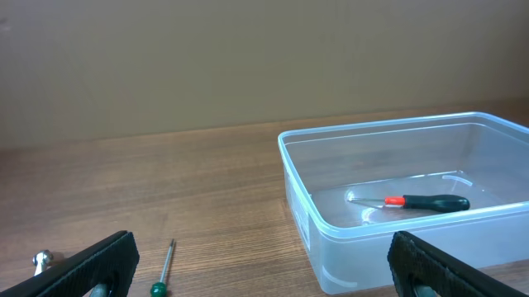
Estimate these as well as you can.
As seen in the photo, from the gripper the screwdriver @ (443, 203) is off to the right.
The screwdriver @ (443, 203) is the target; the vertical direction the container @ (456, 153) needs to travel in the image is down.
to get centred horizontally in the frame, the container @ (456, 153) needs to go left.
